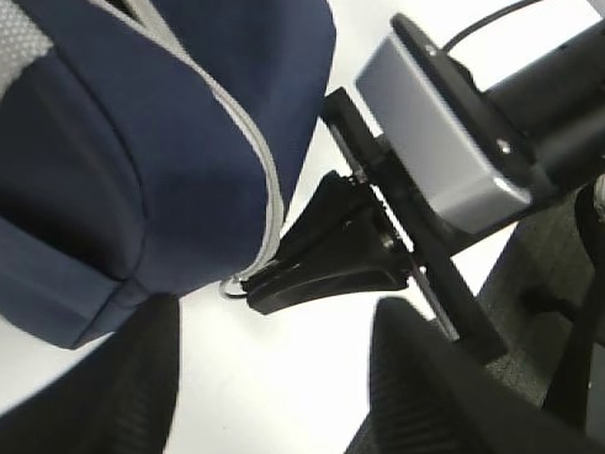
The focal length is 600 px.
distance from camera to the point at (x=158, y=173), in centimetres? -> 16.5 cm
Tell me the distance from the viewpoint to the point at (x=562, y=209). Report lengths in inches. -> 59.9 in
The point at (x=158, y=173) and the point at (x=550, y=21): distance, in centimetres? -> 55.4 cm
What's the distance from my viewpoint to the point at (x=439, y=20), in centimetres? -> 52.8 cm
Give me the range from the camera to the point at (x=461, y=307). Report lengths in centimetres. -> 22.7 cm
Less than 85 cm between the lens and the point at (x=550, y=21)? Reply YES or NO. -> YES
